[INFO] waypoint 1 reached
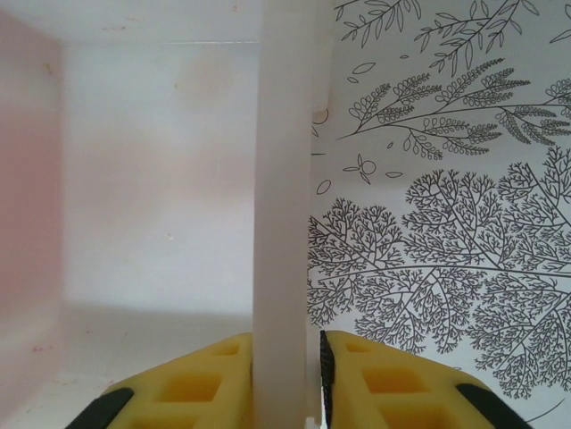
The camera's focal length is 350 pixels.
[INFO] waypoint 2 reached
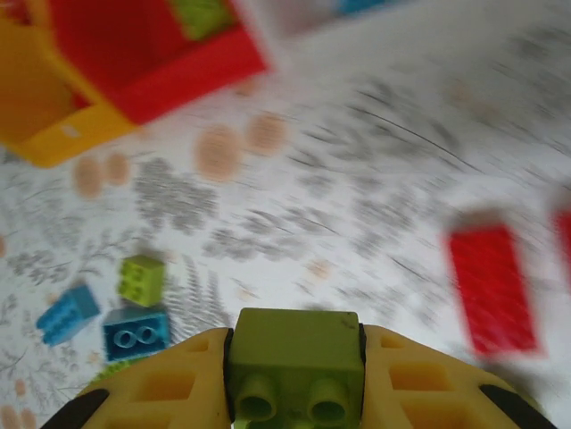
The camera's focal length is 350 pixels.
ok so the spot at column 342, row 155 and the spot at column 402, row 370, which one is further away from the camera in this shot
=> spot at column 342, row 155
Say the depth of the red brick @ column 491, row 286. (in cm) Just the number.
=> 17.0
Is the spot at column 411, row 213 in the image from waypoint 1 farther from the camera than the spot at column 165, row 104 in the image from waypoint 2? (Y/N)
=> N
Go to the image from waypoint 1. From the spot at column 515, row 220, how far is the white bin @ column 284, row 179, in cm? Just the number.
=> 12.2
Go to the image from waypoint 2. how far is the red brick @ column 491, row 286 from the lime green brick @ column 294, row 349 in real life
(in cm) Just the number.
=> 13.2
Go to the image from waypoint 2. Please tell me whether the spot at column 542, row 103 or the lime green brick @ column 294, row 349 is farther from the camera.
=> spot at column 542, row 103
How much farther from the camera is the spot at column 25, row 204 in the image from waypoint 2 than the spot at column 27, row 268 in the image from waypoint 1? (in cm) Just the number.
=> 21.4
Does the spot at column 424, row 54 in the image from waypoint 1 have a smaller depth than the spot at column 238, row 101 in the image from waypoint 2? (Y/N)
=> Y
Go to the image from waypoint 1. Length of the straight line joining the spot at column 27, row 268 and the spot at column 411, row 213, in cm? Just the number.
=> 16.7
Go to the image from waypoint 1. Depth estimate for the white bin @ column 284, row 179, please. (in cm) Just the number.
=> 6.7
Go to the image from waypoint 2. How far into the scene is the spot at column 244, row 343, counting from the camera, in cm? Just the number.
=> 8.3
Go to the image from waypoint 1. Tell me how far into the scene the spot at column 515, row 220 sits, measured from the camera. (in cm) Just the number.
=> 14.3
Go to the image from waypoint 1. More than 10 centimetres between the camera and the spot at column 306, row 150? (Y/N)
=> N
